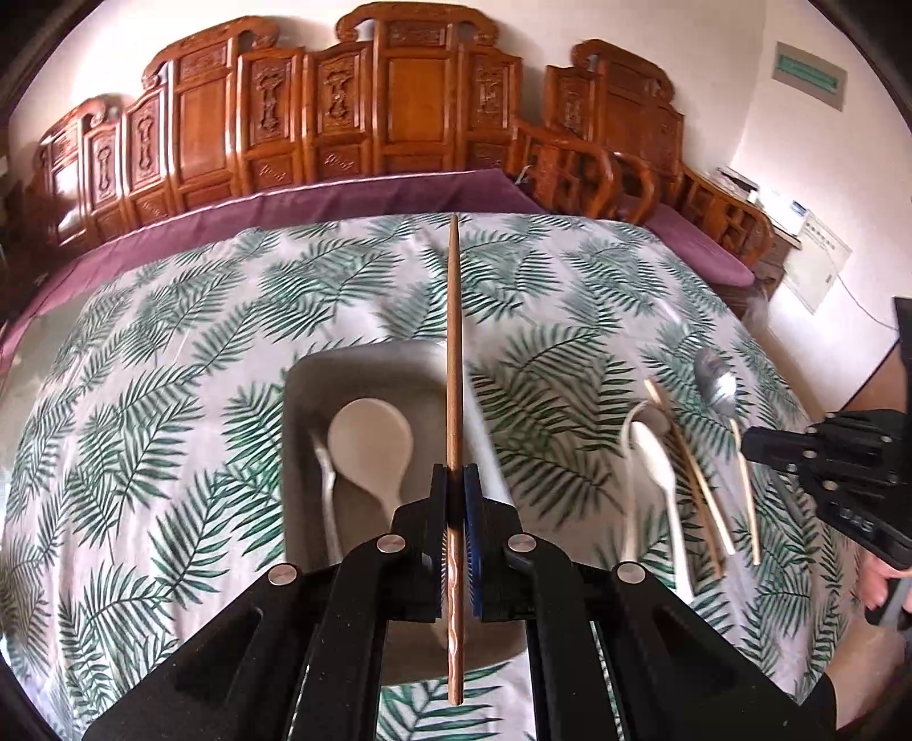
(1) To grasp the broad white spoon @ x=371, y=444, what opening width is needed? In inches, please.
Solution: 2.4
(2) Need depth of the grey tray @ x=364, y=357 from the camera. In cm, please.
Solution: 24.4
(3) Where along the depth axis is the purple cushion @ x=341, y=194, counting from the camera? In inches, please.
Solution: 32.2
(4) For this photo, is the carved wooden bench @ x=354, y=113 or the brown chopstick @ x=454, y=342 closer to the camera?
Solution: brown chopstick
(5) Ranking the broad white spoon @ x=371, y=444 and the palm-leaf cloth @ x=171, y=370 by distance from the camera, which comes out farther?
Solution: palm-leaf cloth
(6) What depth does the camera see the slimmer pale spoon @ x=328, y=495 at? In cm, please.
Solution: 21.1
